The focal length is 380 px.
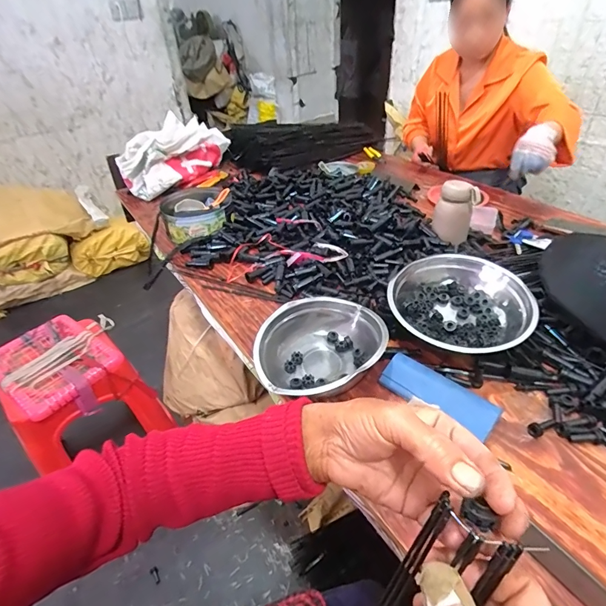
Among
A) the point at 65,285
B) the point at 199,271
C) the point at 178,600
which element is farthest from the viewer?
the point at 65,285

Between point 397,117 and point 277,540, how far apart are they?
7.285 feet

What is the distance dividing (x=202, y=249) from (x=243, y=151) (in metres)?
0.563

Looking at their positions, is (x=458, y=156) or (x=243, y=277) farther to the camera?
(x=458, y=156)

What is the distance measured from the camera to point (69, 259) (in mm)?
2146

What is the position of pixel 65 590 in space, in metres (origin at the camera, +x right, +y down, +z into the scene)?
(-0.651, 0.787, 1.044)

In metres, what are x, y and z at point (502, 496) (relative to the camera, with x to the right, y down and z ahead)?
(0.106, 0.103, 0.203)

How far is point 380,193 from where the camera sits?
3.540ft

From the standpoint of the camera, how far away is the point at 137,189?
1189mm

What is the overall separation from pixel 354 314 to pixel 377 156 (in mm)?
997

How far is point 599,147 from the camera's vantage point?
1584mm

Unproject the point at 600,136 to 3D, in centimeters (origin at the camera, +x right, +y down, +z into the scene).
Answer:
(122.3, -68.3, 156.6)

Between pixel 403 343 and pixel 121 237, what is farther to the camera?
pixel 121 237

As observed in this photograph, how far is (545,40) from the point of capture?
1.570 metres

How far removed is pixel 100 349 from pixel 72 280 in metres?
1.347

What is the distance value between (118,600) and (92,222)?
72.03 inches

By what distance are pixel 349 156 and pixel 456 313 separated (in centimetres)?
100.4

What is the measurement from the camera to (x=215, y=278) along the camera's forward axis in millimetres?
848

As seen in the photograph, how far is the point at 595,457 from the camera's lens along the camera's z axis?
19.15 inches

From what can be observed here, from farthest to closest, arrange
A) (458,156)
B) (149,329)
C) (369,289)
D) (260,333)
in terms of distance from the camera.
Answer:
(149,329) → (458,156) → (369,289) → (260,333)

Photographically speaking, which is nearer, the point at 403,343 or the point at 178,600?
the point at 403,343

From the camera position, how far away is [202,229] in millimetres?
951

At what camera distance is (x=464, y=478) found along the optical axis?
211 millimetres
